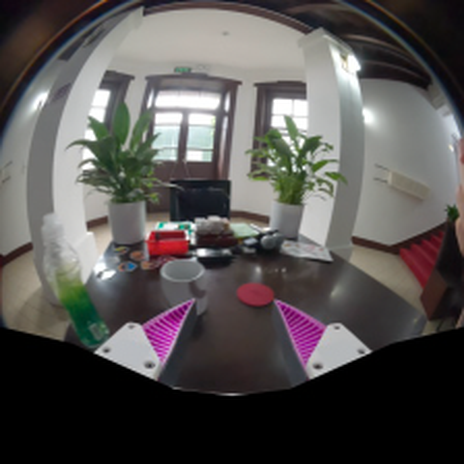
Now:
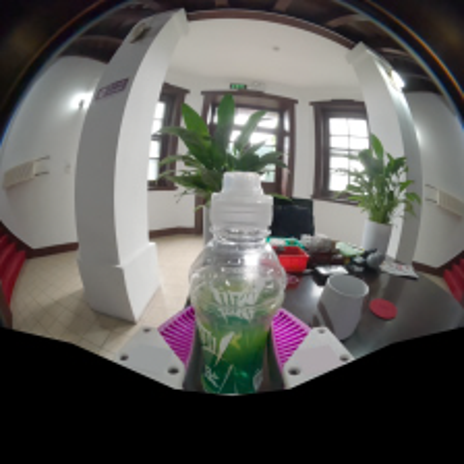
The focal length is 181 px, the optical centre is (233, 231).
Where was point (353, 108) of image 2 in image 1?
[300, 90]
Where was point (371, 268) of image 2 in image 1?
[265, 249]
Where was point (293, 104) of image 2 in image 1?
[236, 85]
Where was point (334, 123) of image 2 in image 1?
[278, 103]
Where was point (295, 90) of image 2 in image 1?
[241, 71]
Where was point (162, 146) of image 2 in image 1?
hidden
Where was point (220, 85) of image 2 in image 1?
[164, 70]
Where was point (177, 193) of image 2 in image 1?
hidden
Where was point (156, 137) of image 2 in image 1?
hidden
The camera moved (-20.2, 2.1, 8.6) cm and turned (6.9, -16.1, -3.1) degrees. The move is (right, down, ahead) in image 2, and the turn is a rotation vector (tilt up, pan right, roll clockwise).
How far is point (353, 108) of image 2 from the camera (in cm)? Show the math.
In image 1: (300, 90)
Lens distortion: too large to triangulate
Depth by eye ≈ 224.1 cm
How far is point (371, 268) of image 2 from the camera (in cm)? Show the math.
In image 1: (265, 249)
Lens distortion: too large to triangulate
Depth by eye ≈ 49.9 cm
